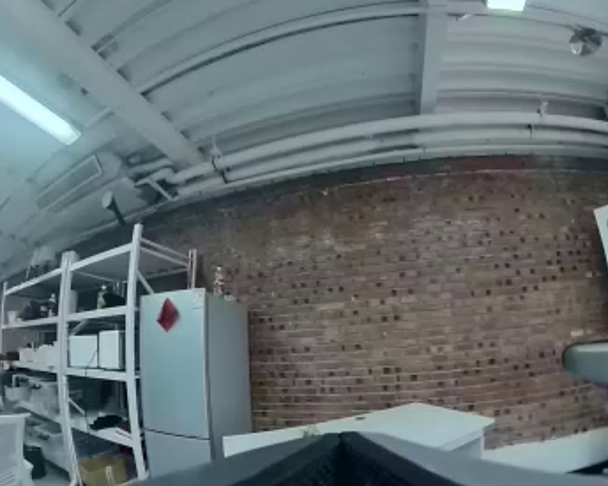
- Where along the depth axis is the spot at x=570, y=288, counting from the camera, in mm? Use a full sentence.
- Measured from the camera, the spot at x=570, y=288 is 1286 millimetres away.
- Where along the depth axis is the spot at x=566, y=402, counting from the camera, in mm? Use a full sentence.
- Measured from the camera, the spot at x=566, y=402 is 1048 millimetres away.
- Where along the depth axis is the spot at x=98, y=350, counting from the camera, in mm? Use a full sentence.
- Measured from the camera, the spot at x=98, y=350 is 1513 millimetres away.
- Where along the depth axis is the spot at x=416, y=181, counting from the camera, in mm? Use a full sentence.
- Measured from the camera, the spot at x=416, y=181 is 1844 millimetres away.
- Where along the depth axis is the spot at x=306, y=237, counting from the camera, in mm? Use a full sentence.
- Measured from the camera, the spot at x=306, y=237 is 1934 millimetres away.
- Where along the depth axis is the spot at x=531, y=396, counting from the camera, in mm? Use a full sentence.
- Measured from the camera, the spot at x=531, y=396 is 1148 millimetres away.
